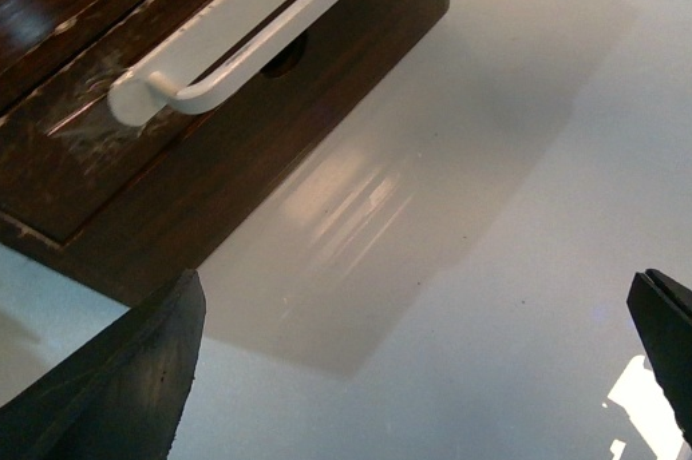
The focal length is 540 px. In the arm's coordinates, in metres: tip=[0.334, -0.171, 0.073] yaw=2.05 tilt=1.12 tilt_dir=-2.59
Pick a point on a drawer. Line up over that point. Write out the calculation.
Drawer: at (55, 135)
Where the gripper would land: (429, 453)
Gap right in the picture ≈ -0.151 m
Gap up in the picture ≈ 0.101 m
Picture right, in the arm's axes = (cos(yaw), sin(yaw)) = (cos(2.05), sin(2.05)) = (-0.461, 0.887)
Picture up, in the arm's axes = (-sin(yaw), cos(yaw)) = (-0.887, -0.461)
Move = gap right × picture right + gap up × picture up = -0.151 × (-0.461, 0.887) + 0.101 × (-0.887, -0.461) = (-0.020, -0.180) m
Goal = tip + move = (0.334, -0.171) + (-0.020, -0.180) = (0.314, -0.351) m
Distance to move = √((-0.020)² + (-0.180)²) = 0.181 m
Lined up already (within 0.02 m)? 0.181 ≥ 0.02, so no
